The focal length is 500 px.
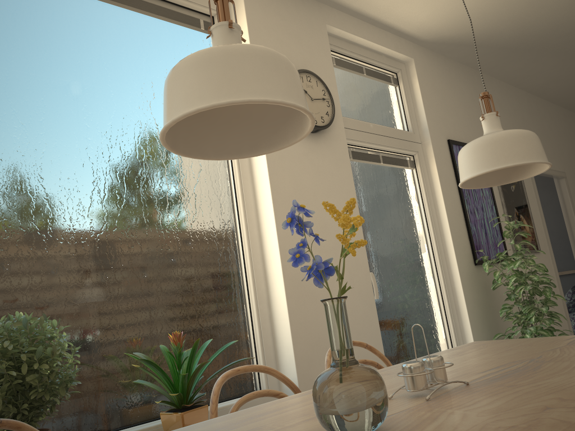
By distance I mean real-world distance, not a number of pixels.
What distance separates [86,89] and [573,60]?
449 cm

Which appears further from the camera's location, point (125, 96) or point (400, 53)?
point (400, 53)

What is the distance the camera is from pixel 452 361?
4.63ft

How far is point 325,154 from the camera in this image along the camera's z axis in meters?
2.91

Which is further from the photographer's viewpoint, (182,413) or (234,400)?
(234,400)

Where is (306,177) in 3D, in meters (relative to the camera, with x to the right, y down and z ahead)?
(0.10, -0.19, 2.76)

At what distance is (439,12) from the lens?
3.58 meters

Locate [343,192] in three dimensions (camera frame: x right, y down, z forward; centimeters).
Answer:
(33, -12, 294)

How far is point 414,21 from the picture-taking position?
365 centimetres

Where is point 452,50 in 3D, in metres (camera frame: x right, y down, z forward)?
(1.39, -1.35, 4.18)

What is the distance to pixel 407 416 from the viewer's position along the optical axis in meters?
0.84

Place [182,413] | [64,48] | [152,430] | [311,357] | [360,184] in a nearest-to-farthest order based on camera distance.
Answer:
1. [182,413]
2. [152,430]
3. [64,48]
4. [311,357]
5. [360,184]

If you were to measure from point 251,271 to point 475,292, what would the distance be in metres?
1.92

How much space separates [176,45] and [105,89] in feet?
1.72

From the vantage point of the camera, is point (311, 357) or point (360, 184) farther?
point (360, 184)

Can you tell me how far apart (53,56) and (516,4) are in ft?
10.4

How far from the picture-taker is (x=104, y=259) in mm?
2084

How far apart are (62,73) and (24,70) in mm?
153

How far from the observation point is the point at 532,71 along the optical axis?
4.84 meters

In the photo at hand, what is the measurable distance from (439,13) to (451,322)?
2.21 metres

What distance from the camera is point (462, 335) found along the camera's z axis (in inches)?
139

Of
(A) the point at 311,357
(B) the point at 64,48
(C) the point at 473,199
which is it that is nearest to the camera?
(B) the point at 64,48

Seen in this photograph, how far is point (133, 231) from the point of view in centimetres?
220
